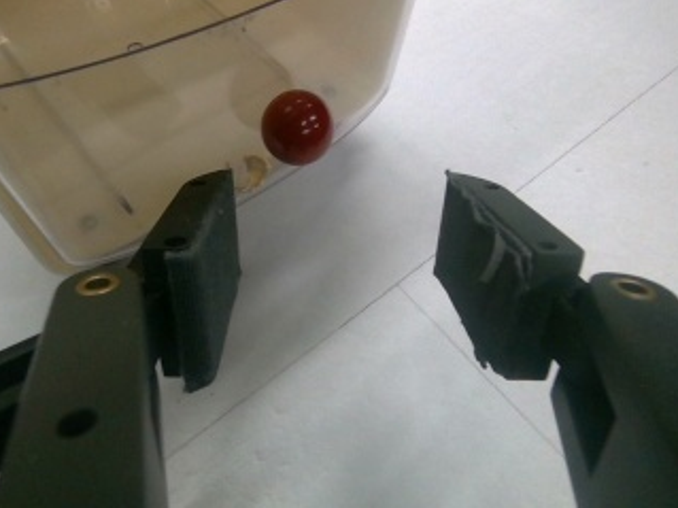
1. Determine whether the small dark-red round knob at (296, 124) is narrower than 4 cm. Write 1 for yes and 0 for no.
1
